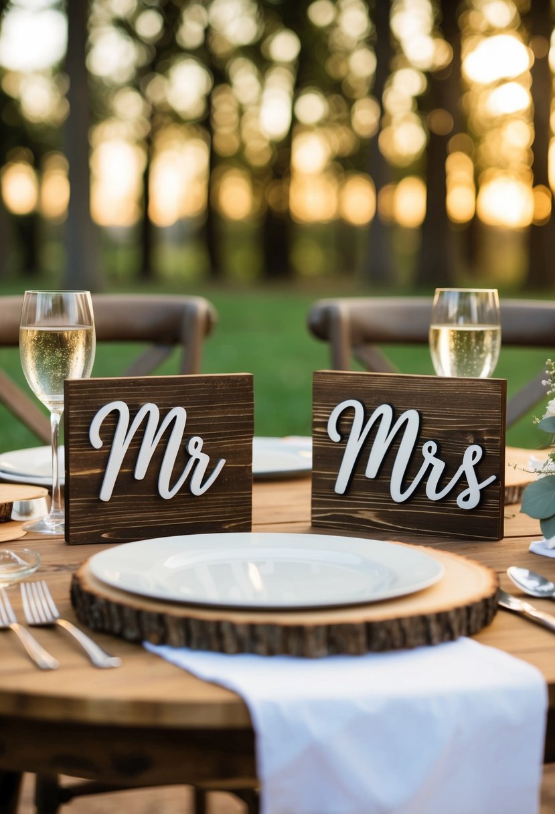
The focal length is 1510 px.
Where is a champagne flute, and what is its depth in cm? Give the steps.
Location: (52, 365)
Edge pixels: (49, 533), (59, 292)
Apparent size = sqrt((59 - 49)^2 + (533 - 292)^2) = 241 px
Real size: about 22.7 cm
Distance = focal length * real size / apparent size = 1510 * 22.7 / 241 = 142.2 cm
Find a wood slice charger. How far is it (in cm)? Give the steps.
Location: (299, 628)
Edge pixels: (82, 621), (495, 611)
Apparent size = sqrt((495 - 82)^2 + (621 - 611)^2) = 413 px
Real size: about 29.3 cm
Distance = focal length * real size / apparent size = 1510 * 29.3 / 413 = 107.1 cm
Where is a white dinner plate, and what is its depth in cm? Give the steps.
Location: (267, 569)
Edge pixels: (91, 569), (440, 572)
Apparent size = sqrt((440 - 91)^2 + (572 - 569)^2) = 349 px
Real size: about 27.4 cm
Distance = focal length * real size / apparent size = 1510 * 27.4 / 349 = 118.6 cm
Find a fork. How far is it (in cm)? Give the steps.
Location: (51, 617)
Edge pixels: (20, 586), (119, 666)
Apparent size = sqrt((119 - 20)^2 + (666 - 586)^2) = 127 px
Real size: about 9.5 cm
Distance = focal length * real size / apparent size = 1510 * 9.5 / 127 = 113.0 cm
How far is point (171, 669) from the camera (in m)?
1.03
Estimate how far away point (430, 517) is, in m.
1.41
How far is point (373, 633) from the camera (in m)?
1.05
